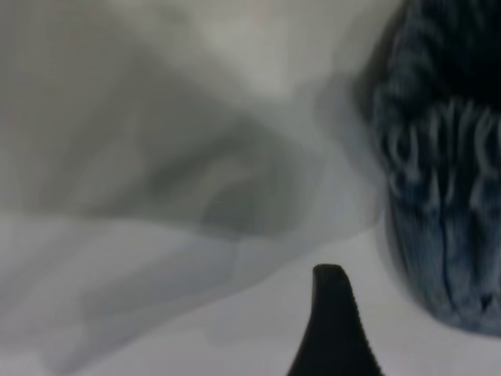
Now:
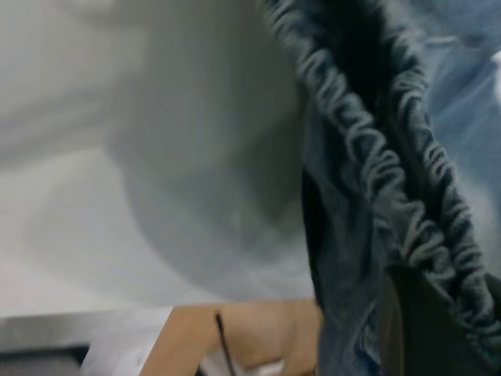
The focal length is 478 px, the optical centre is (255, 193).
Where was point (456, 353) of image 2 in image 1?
on the gripper
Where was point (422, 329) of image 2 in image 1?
on the gripper
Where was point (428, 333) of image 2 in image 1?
on the gripper
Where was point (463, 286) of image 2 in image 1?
on the gripper
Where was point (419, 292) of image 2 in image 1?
on the gripper
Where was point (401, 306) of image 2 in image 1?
on the gripper
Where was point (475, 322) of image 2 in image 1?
on the gripper
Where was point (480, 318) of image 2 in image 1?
on the gripper
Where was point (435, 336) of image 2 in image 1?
on the gripper
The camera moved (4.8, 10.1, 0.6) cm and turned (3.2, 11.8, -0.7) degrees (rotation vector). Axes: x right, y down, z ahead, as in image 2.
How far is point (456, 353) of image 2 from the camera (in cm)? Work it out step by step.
Match in image 1: it moves with the camera, so can't triangulate
Estimated depth ≈ 8.8 cm
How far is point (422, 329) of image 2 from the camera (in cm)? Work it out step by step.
Match in image 1: it moves with the camera, so can't triangulate
Estimated depth ≈ 9.5 cm
